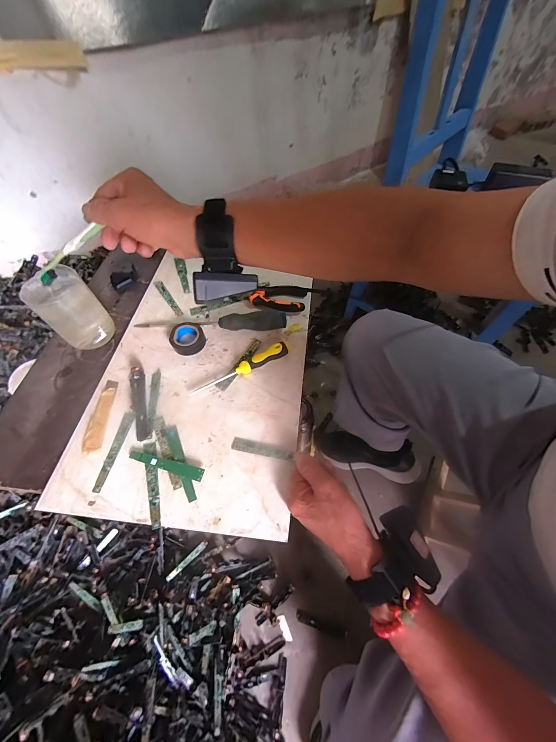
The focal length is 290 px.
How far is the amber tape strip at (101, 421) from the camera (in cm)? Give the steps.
Opposite edges: (109, 380), (89, 453)
Physical size ≈ 10.2 cm
Apparent size = sqrt((109 - 89)^2 + (453 - 380)^2) = 76 px
Distance = focal length * physical size / apparent size = 290 * 10.2 / 76 = 38.9 cm
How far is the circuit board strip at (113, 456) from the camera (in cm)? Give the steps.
Opposite edges: (131, 411), (94, 493)
Physical size ≈ 11.5 cm
Apparent size = sqrt((131 - 94)^2 + (493 - 411)^2) = 90 px
Distance = focal length * physical size / apparent size = 290 * 11.5 / 90 = 37.1 cm
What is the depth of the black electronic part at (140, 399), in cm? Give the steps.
Opposite edges: (135, 365), (144, 441)
Physical size ≈ 10.4 cm
Apparent size = sqrt((144 - 135)^2 + (441 - 365)^2) = 77 px
Distance = focal length * physical size / apparent size = 290 * 10.4 / 77 = 39.2 cm
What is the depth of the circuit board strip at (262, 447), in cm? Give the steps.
Opposite edges: (232, 442), (293, 456)
Physical size ≈ 7.9 cm
Apparent size = sqrt((293 - 232)^2 + (456 - 442)^2) = 63 px
Distance = focal length * physical size / apparent size = 290 * 7.9 / 63 = 36.4 cm
